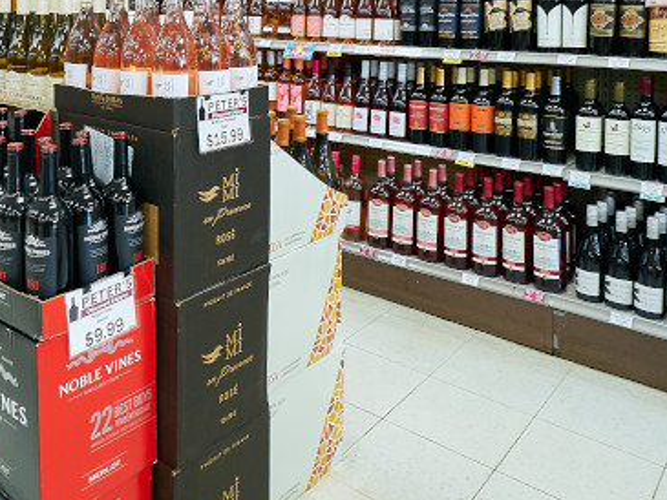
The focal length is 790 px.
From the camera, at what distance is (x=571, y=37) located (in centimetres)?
316

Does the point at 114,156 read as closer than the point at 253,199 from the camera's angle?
Yes

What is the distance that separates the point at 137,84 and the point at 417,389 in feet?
5.81

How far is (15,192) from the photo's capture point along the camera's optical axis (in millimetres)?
1427

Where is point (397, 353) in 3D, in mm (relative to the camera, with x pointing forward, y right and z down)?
(3267, 240, 408)

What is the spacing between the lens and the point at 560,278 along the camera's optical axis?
10.9 ft

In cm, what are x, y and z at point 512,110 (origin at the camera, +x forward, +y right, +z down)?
(336, 70, -56)

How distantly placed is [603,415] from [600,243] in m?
0.66

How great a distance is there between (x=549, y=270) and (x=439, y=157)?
0.69 m

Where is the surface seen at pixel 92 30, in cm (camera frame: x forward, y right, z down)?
(190, -60, -55)

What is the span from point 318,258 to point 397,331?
54.2 inches

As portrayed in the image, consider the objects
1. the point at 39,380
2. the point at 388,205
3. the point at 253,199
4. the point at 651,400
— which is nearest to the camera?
the point at 39,380

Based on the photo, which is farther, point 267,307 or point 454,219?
point 454,219

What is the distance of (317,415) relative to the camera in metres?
2.28

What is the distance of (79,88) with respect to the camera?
5.43ft

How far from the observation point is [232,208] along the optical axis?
168 centimetres

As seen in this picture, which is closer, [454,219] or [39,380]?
[39,380]

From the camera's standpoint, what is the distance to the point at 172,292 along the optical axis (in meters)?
1.56

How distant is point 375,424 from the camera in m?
2.70

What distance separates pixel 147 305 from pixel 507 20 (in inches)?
89.7

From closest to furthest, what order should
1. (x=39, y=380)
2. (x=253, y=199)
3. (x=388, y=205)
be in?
(x=39, y=380) < (x=253, y=199) < (x=388, y=205)

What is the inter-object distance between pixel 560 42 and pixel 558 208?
638 mm

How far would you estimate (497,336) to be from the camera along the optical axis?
11.5ft
